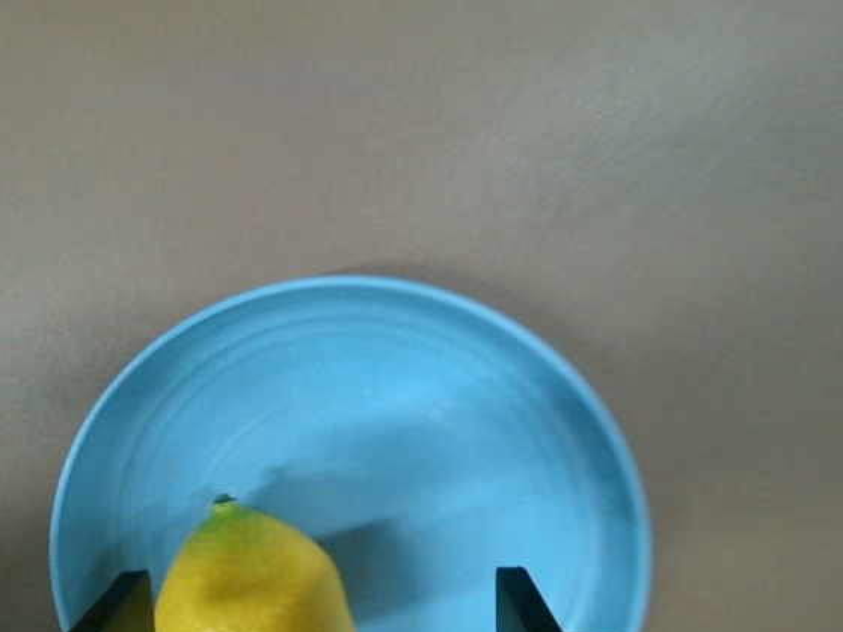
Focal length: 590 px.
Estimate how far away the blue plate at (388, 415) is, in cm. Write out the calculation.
Physical size ≈ 18.2 cm
Edge pixels: (93, 409), (648, 583)
Size in the image = √((648 - 93)² + (583 - 409)²) = 582 px
Distance = focal length · physical size / size in the image = 590 · 18.2 / 582 = 18.5 cm
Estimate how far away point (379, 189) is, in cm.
19.1
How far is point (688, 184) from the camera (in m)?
0.189
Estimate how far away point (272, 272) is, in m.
0.196
